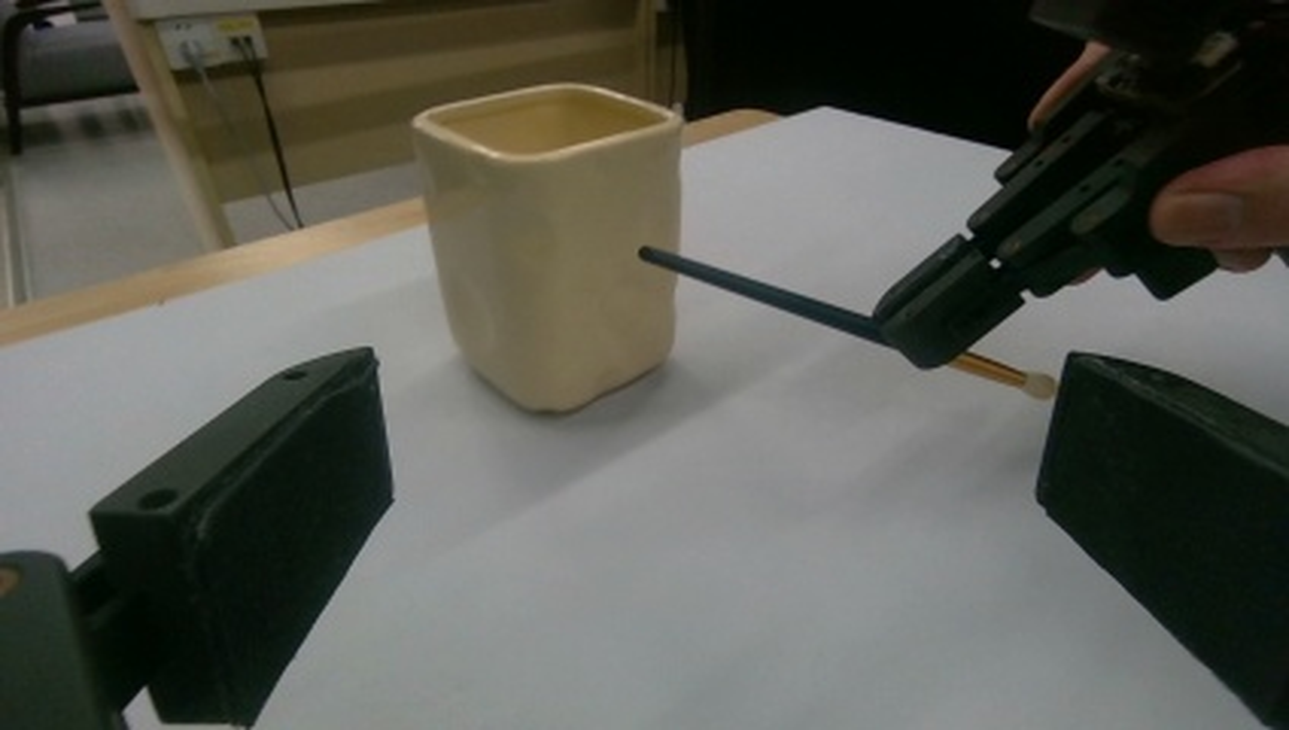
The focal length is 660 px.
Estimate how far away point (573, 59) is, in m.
1.780
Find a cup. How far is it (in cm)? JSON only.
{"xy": [548, 159], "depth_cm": 21.2}
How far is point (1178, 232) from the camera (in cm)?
16.5
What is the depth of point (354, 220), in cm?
49.7
